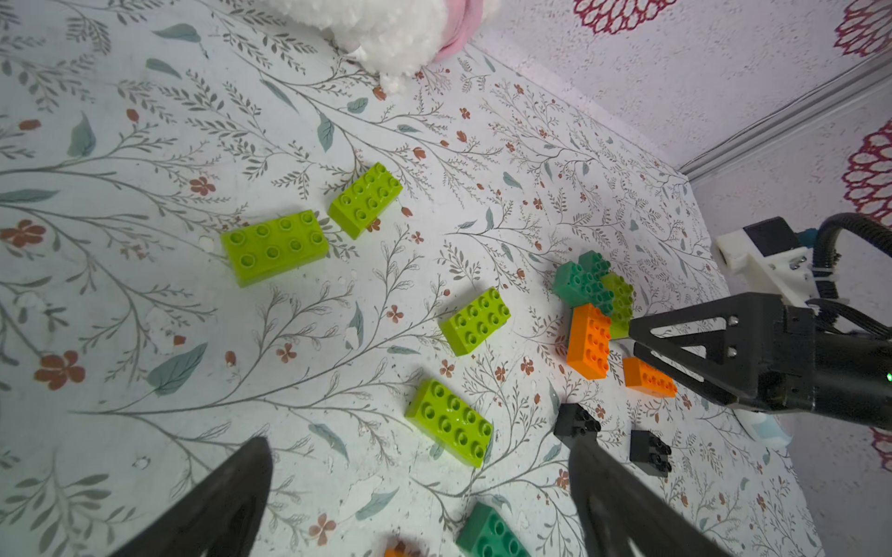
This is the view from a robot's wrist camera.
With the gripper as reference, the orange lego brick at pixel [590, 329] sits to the right.
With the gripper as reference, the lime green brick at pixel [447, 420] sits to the right.
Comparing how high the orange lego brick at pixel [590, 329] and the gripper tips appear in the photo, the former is higher.
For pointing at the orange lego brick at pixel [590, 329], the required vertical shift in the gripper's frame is down.
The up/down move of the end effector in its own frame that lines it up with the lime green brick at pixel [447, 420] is 10.3 centimetres down.
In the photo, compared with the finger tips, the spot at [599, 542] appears lower.
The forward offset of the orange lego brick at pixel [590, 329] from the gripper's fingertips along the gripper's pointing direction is 19.7 centimetres.
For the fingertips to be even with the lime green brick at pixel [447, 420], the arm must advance 9.6 centimetres.
